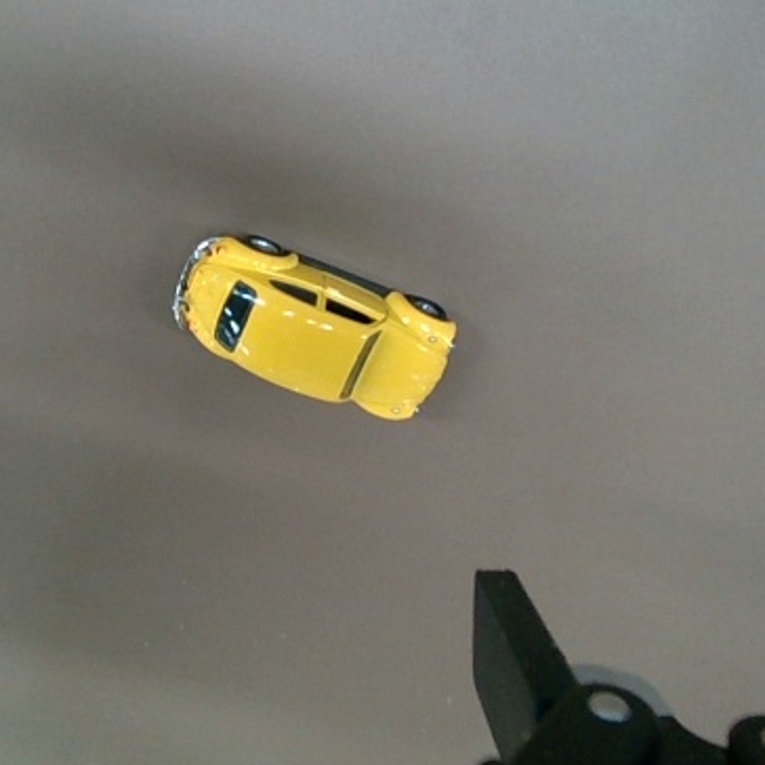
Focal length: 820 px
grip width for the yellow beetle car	4.8 centimeters
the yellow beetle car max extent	10.4 centimeters
